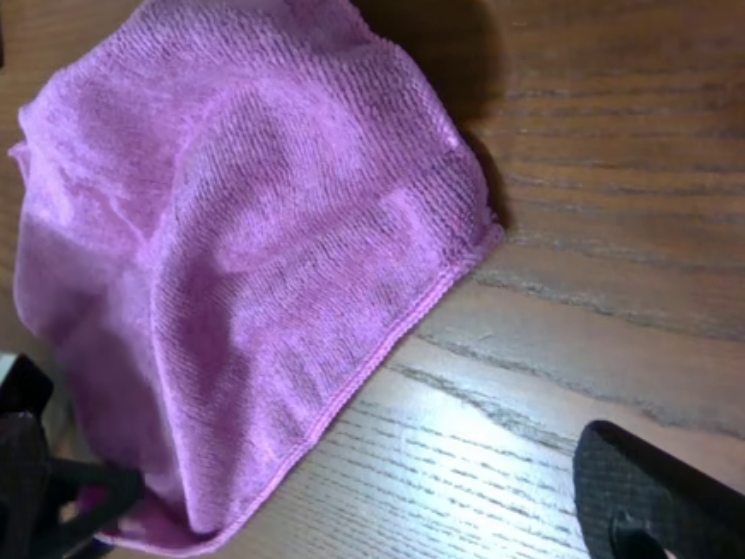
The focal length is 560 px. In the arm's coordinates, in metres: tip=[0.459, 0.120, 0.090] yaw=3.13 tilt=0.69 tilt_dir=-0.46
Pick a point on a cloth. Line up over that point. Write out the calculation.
Cloth: at (258, 221)
Going straight down, the gripper lands at: (494, 335)
Gap right in the picture ≈ -0.076 m
Gap up in the picture ≈ 0.033 m
Picture right, in the arm's axes = (cos(yaw), sin(yaw)) = (cos(3.13), sin(3.13)) = (-1.000, 0.012)
Picture up, in the arm's axes = (-sin(yaw), cos(yaw)) = (-0.012, -1.000)
Move = gap right × picture right + gap up × picture up = -0.076 × (-1.000, 0.012) + 0.033 × (-0.012, -1.000) = (0.076, -0.034) m
New position = tip + move = (0.459, 0.120) + (0.076, -0.034) = (0.535, 0.086) m
Distance to move = √(0.076² + (-0.034)²) = 0.083 m
Already lined up (within 0.02 m)? 0.083 ≥ 0.02, so no
